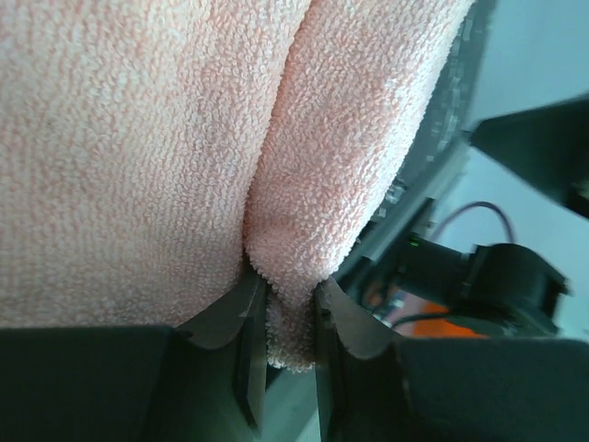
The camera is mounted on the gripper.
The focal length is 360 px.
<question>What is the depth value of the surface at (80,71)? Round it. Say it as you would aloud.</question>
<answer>Three inches.</answer>
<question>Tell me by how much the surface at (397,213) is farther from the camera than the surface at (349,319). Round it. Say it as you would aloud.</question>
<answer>Eleven inches.</answer>
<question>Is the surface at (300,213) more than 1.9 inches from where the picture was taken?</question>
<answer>Yep.</answer>
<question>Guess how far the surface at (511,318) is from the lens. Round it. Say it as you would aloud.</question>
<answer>Thirteen inches.</answer>
